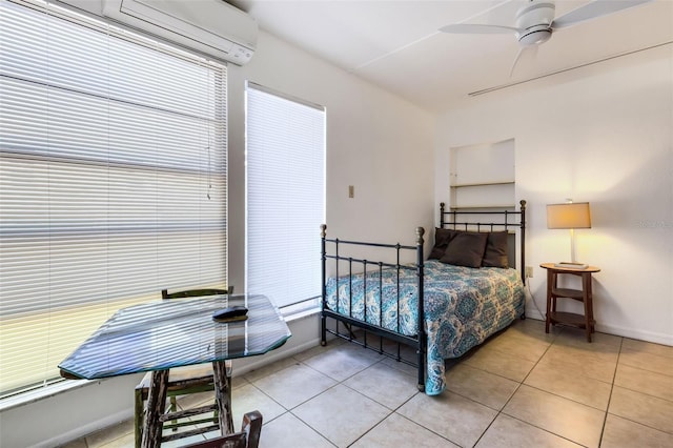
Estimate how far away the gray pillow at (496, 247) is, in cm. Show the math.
Edge pixels: (495, 231), (495, 267)
True size ~ 38.7 cm
Apparent size = 267 - 231 = 36 px
Focal length ~ 300 px
Depth = focal length * true size / apparent size = 300 * 38.7 / 36 = 322.5 cm
